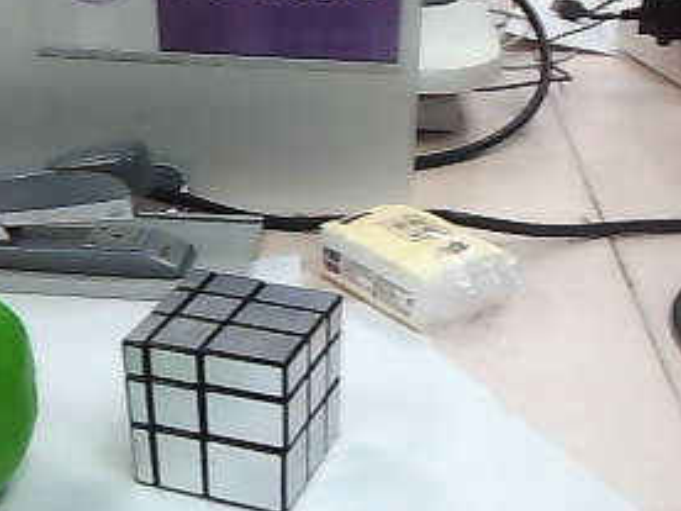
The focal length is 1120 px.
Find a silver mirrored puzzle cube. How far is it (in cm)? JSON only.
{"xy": [230, 364], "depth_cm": 34.8}
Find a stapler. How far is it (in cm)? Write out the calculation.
Location: (60, 216)
Edges: (48, 271), (52, 162)
Apparent size = sqrt((52 - 48)^2 + (271 - 162)^2) = 109 px
True size ≈ 5.0 cm
Depth = focal length * true size / apparent size = 1120 * 5.0 / 109 = 51.4 cm
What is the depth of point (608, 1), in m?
1.016
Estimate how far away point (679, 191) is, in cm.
63.3
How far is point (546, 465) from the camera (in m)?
0.395
